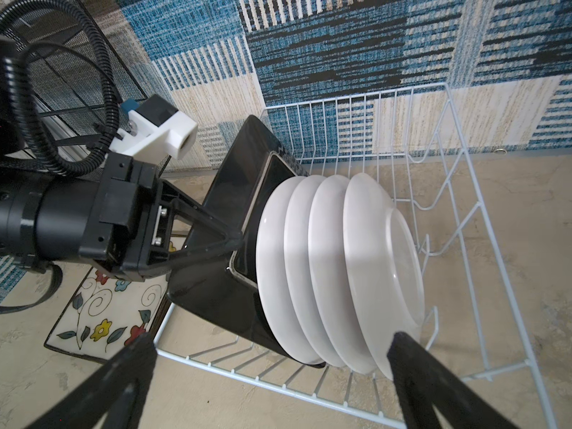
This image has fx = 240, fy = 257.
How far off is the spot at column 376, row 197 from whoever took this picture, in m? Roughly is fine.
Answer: 0.25 meters
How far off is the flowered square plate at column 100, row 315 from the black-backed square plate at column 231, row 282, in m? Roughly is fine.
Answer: 0.36 meters
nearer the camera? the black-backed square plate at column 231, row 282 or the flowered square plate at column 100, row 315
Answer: The black-backed square plate
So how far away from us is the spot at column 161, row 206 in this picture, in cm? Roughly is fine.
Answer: 18 centimeters
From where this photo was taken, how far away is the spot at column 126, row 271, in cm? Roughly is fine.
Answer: 16 centimeters
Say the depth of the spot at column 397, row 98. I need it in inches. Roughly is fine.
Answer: 17 inches
